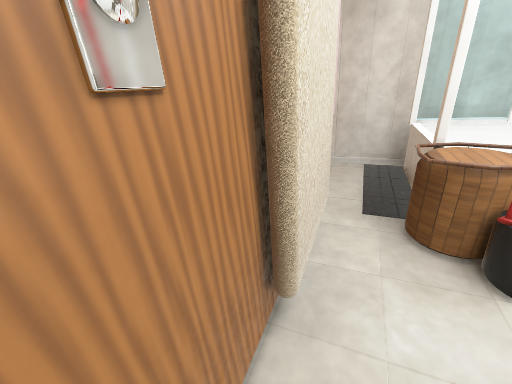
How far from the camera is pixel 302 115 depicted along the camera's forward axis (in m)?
0.70

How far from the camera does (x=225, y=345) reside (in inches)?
26.22

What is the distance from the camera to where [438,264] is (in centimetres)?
128.5

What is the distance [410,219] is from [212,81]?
150.8 cm

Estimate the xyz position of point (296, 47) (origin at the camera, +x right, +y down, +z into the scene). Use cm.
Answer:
(9.9, -35.5, 58.4)

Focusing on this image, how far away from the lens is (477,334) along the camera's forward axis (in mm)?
929

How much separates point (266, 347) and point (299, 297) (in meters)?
0.29

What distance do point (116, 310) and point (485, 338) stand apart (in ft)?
4.21

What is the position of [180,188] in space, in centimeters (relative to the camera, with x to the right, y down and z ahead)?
(-13.7, -0.6, 43.3)

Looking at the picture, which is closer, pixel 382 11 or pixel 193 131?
pixel 193 131

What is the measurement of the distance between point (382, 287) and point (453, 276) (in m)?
0.38

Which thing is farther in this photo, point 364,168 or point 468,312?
point 364,168

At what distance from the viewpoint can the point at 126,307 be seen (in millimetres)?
349

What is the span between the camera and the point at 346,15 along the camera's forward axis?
8.011 feet

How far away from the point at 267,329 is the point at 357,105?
8.456 ft

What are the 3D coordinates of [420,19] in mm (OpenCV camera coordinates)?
(1549, -1624, 2242)

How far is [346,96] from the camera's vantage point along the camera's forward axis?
8.957 ft

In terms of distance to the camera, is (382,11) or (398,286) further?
(382,11)

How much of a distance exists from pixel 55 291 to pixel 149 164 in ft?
0.63

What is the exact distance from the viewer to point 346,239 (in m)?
1.54

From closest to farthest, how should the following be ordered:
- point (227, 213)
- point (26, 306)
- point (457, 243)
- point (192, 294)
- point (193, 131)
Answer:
point (26, 306), point (193, 131), point (192, 294), point (227, 213), point (457, 243)

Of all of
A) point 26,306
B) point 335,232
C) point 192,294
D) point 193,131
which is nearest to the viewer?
point 26,306

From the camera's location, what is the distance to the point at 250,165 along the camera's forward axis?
2.316 feet
